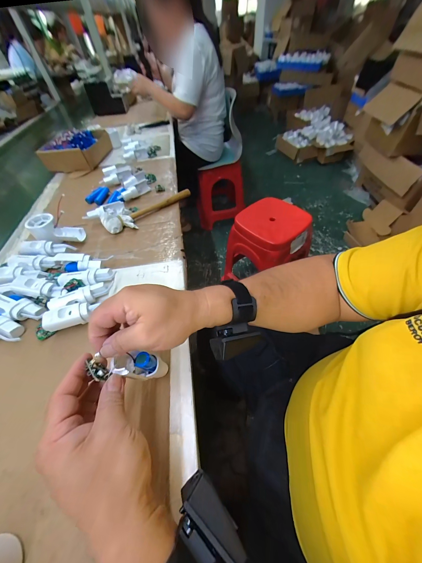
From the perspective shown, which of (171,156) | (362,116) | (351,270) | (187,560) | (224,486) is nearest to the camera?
(187,560)

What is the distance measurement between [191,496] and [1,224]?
2232 mm

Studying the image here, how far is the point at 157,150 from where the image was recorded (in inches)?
32.53

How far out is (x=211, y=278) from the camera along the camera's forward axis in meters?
1.372

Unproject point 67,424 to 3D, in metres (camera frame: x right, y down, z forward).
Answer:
(-0.124, 0.123, 0.179)

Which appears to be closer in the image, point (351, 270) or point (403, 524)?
point (403, 524)

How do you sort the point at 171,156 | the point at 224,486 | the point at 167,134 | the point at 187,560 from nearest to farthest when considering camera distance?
the point at 187,560 < the point at 224,486 < the point at 171,156 < the point at 167,134

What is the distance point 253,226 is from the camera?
2.852 ft

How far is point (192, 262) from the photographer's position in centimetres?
147.5

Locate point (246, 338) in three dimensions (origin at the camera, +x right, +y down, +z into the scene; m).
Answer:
(0.048, 0.077, 0.281)

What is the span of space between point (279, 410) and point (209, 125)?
1340 millimetres

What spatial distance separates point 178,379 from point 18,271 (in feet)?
1.259

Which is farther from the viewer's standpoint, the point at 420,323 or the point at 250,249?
the point at 250,249

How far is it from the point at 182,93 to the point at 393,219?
145.1 cm

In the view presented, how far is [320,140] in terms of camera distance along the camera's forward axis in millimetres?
2159

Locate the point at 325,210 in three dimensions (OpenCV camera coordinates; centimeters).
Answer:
(94.0, -58.2, 171.3)

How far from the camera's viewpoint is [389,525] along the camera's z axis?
0.557 feet

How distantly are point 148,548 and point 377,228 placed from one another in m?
1.762

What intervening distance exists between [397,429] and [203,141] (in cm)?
140.7

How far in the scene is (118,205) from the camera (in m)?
0.558

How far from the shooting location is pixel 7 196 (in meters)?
1.439

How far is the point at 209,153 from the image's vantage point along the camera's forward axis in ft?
4.198

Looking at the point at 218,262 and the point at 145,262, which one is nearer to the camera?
the point at 145,262
